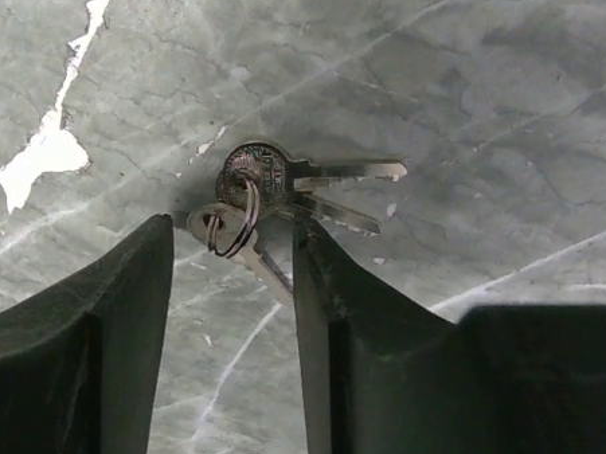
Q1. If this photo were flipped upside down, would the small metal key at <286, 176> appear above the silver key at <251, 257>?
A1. no

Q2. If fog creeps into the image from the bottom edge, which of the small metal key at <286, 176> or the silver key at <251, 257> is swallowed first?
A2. the silver key

